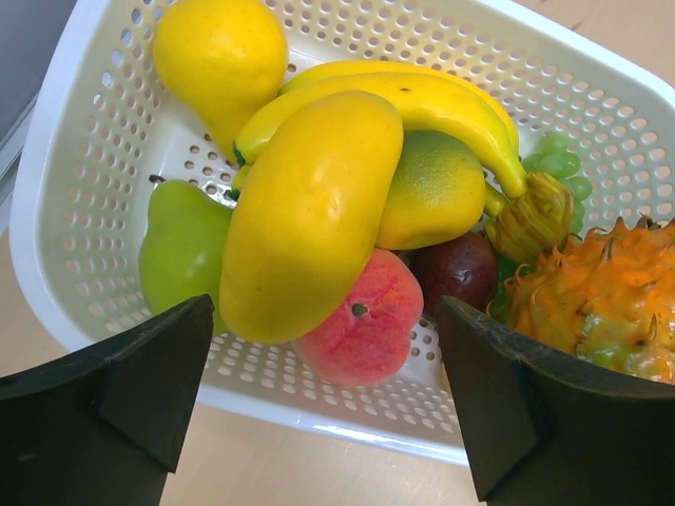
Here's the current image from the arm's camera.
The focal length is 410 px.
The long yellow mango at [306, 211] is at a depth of 16.0 centimetres.
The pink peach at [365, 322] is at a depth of 21.7 centimetres.
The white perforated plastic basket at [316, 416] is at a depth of 19.8 centimetres.
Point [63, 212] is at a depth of 19.1 centimetres.
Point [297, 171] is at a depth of 16.4 centimetres.
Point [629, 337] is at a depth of 15.8 centimetres.
